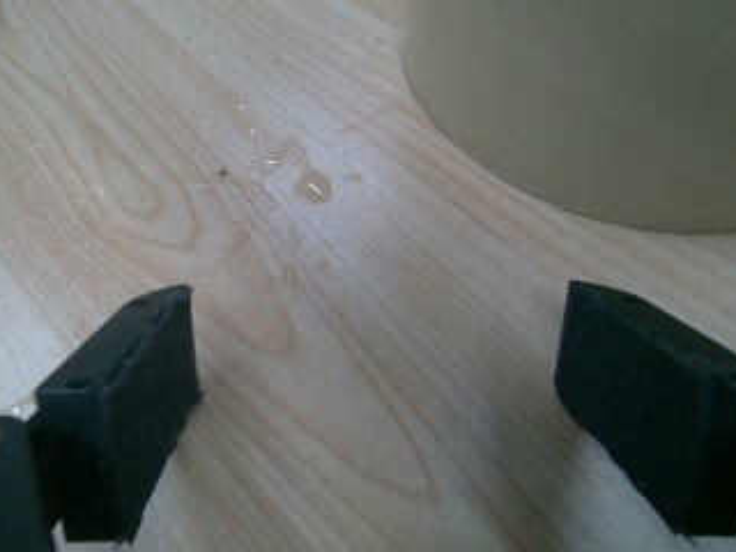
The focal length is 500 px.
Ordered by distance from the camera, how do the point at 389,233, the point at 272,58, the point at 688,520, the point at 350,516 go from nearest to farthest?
the point at 688,520 < the point at 350,516 < the point at 389,233 < the point at 272,58

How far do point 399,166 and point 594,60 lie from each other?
0.051 m

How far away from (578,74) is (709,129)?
2.7 cm

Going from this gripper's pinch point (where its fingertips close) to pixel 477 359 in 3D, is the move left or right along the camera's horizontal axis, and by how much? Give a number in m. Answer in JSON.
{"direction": "right", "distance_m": 0.022}

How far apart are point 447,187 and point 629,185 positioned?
4.1 centimetres

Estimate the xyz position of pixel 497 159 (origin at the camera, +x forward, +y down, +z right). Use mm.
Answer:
(129, -29, 33)

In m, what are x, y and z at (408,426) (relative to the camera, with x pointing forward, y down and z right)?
(0.100, 0.030, 0.008)

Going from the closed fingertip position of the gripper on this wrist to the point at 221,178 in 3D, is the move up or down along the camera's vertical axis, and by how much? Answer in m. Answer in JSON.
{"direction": "up", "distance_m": 0.032}

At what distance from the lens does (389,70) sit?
0.152 meters

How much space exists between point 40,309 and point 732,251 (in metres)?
0.162

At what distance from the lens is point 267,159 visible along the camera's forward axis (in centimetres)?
13.2

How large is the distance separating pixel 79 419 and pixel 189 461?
1.76 inches

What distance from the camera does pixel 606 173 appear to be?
116mm

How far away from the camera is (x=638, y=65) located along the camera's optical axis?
0.310ft

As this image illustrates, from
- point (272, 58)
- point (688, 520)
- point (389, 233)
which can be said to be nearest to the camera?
point (688, 520)

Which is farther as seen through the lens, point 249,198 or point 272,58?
point 272,58

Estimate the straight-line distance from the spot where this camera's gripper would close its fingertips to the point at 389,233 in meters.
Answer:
0.020

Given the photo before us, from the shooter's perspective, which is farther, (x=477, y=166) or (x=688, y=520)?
(x=477, y=166)

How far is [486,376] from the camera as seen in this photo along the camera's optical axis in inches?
4.18

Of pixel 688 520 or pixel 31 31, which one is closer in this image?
pixel 688 520

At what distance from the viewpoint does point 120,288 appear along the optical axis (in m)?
0.111

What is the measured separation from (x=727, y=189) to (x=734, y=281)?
2.2 cm

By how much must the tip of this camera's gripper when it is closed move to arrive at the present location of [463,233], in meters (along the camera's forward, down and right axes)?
(0.011, -0.017, 0.022)

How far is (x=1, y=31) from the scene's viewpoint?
0.505 ft

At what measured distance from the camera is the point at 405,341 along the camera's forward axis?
0.109 metres

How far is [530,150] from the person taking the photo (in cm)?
12.1

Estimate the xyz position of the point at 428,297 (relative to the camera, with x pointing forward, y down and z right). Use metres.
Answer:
(0.115, 0.005, 0.014)
